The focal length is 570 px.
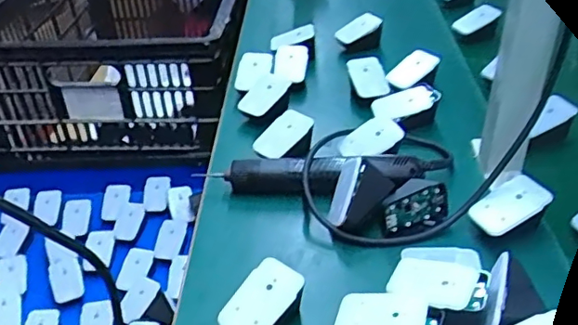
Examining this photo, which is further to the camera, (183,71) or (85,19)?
(85,19)

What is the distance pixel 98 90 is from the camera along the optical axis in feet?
3.130

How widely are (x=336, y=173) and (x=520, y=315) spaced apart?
0.225m

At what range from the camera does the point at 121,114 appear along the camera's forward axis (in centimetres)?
98.5

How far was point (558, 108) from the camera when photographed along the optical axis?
0.647 m

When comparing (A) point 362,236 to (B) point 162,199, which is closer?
(A) point 362,236

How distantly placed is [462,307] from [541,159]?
0.994 feet

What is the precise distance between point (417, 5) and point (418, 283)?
2.478ft

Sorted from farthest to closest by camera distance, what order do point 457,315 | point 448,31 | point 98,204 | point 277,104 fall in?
point 98,204 → point 448,31 → point 277,104 → point 457,315

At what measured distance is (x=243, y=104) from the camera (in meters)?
0.725

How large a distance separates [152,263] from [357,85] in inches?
16.44

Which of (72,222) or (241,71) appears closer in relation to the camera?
(241,71)

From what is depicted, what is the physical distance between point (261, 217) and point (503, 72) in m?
0.306

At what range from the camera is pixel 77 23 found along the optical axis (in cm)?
141.8

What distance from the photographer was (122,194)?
0.993m

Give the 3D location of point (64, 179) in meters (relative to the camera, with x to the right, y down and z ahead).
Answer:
(-0.415, 0.032, 1.050)

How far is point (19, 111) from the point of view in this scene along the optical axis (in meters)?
0.996

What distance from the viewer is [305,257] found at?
527 millimetres

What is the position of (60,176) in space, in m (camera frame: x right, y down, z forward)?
(-0.423, 0.027, 1.052)

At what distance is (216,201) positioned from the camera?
60.3 cm

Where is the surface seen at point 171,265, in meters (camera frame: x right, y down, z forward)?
(-0.180, 0.157, 0.867)

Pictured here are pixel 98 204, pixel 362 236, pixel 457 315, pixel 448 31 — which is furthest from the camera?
pixel 98 204

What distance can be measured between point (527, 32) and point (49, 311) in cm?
71.0
